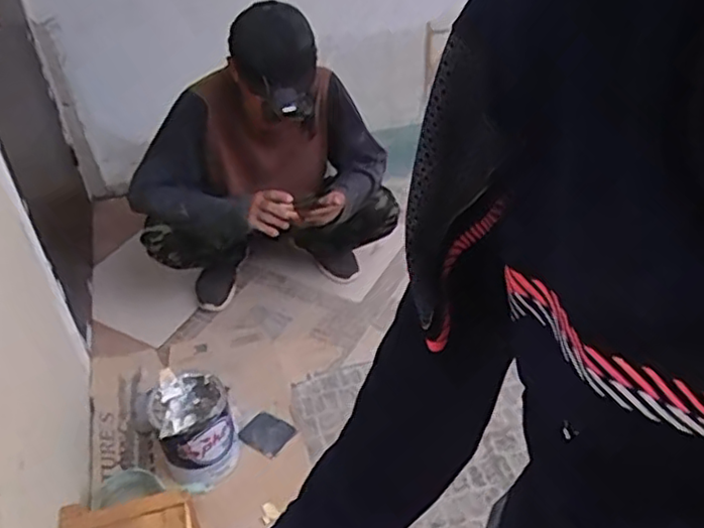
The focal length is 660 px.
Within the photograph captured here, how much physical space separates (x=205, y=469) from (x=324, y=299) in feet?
2.07

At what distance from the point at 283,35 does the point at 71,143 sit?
1099 mm

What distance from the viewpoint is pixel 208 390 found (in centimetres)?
138.7

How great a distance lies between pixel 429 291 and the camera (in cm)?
42.4

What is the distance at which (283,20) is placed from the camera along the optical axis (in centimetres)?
133.4

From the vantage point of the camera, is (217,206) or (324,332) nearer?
(217,206)

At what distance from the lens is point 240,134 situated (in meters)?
1.60

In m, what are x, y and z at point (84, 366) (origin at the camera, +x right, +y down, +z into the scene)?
(-0.648, 0.248, 1.606)

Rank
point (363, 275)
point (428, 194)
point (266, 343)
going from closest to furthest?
point (428, 194)
point (266, 343)
point (363, 275)

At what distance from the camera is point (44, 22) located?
1827mm

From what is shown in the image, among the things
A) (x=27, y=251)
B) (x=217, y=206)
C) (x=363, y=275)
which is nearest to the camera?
(x=27, y=251)

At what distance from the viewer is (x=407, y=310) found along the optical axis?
1.647 feet

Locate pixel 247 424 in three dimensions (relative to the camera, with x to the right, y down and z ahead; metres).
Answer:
(-0.246, 0.379, 1.565)

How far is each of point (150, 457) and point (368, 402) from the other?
3.573 feet

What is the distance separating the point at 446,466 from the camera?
50.9 cm

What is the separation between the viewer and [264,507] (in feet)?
4.56

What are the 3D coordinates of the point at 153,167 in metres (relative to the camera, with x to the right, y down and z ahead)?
(-0.450, -0.219, 1.506)

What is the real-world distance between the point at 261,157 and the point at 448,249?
1217 mm

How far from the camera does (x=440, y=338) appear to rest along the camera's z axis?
0.44 meters

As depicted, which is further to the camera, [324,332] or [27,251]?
[324,332]

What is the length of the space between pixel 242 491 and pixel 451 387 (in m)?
1.06

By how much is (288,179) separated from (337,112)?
211 millimetres

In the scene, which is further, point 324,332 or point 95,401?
point 324,332
